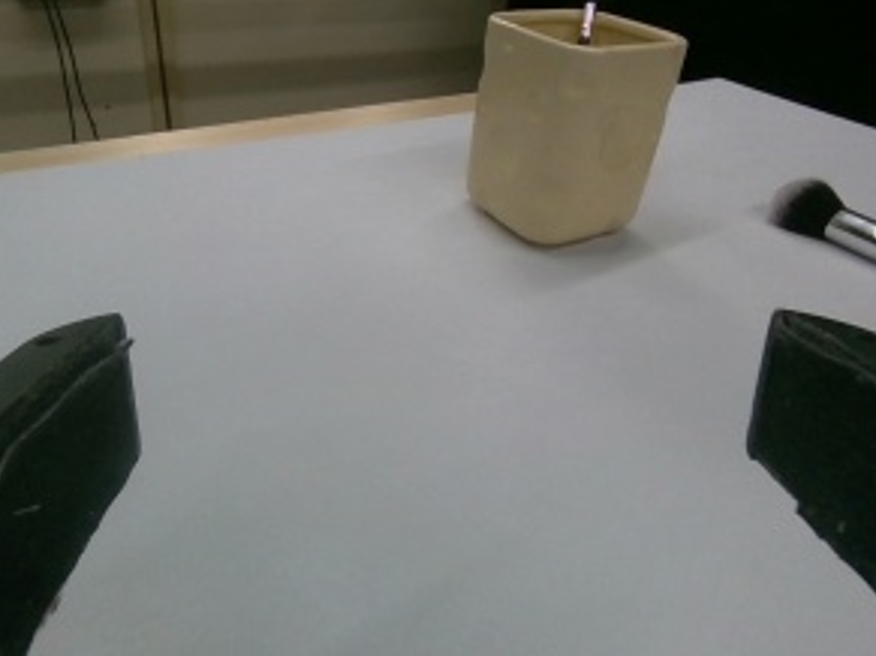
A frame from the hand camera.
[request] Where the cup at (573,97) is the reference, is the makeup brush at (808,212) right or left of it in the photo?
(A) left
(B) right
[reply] B
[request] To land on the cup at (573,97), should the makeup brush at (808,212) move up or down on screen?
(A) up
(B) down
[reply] A
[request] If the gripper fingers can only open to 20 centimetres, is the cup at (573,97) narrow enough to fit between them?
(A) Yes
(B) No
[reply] A
